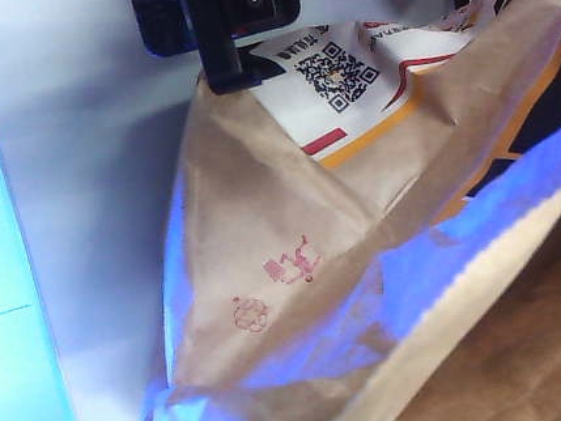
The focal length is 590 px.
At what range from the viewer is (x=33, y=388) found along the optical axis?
964 millimetres

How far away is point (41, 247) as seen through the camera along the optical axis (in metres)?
0.279

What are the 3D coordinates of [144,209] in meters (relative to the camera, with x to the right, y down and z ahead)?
(-0.069, 0.000, 0.305)

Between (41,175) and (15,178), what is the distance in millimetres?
11

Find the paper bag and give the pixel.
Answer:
[317, 260]

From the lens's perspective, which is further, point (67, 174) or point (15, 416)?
point (15, 416)

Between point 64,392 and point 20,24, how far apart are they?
6.71 inches

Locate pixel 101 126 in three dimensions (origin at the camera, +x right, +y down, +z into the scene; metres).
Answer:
(-0.086, -0.041, 0.293)

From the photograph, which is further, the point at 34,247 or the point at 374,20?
the point at 374,20

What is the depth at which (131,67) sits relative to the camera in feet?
0.984

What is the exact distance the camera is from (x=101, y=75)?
0.293 metres

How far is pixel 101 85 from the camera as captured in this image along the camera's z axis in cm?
29.3

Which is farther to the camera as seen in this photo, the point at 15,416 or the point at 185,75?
the point at 15,416

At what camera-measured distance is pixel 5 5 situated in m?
0.270

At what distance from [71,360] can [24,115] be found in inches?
4.53

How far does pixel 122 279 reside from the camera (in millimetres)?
299

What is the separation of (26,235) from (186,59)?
0.386 ft

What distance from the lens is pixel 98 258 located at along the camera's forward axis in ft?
0.962
